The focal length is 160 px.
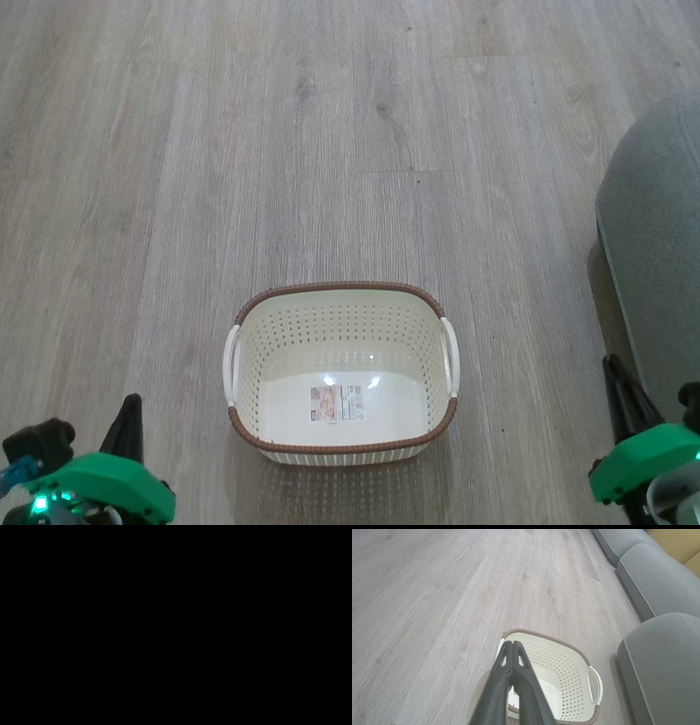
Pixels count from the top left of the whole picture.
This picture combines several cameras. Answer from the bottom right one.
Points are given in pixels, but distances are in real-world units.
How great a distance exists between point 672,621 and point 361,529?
144.0 cm

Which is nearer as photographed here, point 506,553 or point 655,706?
point 655,706

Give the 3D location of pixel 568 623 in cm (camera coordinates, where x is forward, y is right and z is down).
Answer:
(86.7, 22.4, -2.0)

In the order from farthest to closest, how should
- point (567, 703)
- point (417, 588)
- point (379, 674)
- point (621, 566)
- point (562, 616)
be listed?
point (621, 566) > point (562, 616) > point (417, 588) > point (567, 703) > point (379, 674)

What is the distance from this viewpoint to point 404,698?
0.393 m

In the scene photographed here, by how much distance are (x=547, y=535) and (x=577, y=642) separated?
4.373ft

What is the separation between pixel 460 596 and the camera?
2.232 feet

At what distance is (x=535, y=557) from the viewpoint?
1.197 meters

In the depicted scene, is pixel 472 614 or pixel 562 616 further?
pixel 562 616

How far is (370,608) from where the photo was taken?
0.495 m

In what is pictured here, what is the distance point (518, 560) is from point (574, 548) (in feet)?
3.170

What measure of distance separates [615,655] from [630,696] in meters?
0.253

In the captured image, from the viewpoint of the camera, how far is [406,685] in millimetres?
413

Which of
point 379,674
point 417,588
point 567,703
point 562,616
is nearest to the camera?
point 379,674

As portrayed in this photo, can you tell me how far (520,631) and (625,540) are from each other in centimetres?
187.7

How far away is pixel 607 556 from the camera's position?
6.671 feet

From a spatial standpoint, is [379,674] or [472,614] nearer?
[379,674]

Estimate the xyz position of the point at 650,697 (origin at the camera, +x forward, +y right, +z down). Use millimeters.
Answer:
(560, 435, 245)

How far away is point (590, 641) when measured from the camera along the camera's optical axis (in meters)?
0.852

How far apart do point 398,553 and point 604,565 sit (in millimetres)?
1830

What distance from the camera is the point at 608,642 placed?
2.965 feet

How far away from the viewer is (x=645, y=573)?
132.5 cm

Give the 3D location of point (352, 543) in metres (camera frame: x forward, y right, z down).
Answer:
(0.619, -0.777, -0.376)
